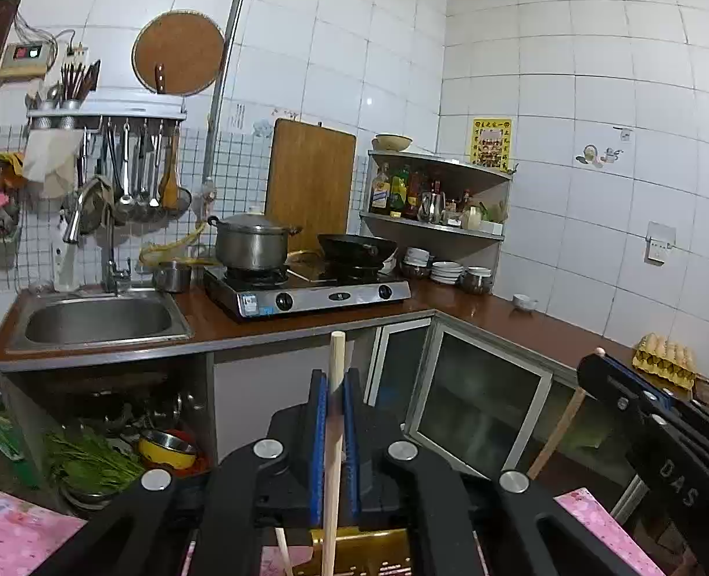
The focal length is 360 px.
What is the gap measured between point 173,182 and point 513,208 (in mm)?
1546

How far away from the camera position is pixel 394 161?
5.511 ft

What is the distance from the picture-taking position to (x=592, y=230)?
4.466 feet

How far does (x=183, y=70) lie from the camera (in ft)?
3.37

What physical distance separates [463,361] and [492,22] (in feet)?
6.16

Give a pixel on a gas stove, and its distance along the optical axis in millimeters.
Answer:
(305,289), 1093 millimeters

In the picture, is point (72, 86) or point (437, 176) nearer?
point (72, 86)

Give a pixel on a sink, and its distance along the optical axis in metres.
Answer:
(99, 324), 0.808 metres

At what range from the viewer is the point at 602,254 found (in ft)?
4.38

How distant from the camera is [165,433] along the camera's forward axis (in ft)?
3.31

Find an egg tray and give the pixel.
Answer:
(663,364)

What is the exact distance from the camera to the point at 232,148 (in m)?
1.27

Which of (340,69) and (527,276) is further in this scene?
(527,276)

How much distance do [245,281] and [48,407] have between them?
825 millimetres

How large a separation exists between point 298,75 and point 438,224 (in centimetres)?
93.1

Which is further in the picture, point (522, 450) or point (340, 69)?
point (340, 69)

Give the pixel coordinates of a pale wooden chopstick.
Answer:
(332, 492)

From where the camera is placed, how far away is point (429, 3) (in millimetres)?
1671

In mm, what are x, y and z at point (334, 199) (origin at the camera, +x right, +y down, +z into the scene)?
(-90, -410, 1622)

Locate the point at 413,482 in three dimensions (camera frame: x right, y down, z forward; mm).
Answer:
(13, 40, 66)

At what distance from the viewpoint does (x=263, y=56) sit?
48.05 inches
